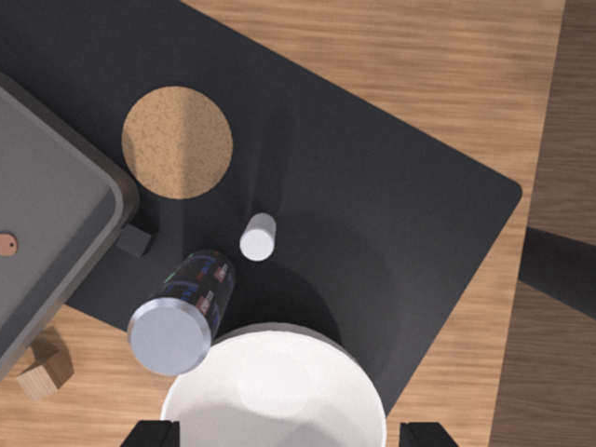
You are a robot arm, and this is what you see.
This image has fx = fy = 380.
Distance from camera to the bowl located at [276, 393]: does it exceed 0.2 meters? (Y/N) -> Y
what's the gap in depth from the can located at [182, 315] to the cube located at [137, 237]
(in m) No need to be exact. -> around 0.10 meters
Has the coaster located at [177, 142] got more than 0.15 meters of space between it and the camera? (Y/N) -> Y
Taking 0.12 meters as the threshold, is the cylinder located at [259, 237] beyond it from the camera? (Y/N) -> Y
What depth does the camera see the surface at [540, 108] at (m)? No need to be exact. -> around 0.35 meters
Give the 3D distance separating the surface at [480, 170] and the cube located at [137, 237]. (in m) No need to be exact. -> around 0.32 meters
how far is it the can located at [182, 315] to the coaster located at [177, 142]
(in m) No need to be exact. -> around 0.17 meters
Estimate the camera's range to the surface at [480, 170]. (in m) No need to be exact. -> around 0.36 meters
